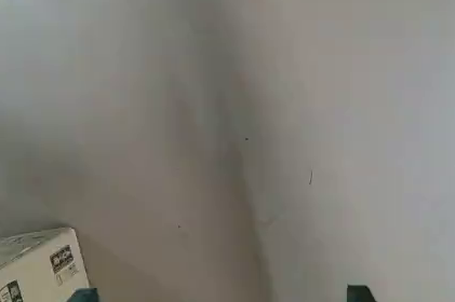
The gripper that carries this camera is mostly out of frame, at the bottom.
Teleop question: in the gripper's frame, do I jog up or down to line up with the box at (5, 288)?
down
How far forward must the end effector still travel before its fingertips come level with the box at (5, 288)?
0.27 meters
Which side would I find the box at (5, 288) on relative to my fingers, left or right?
left
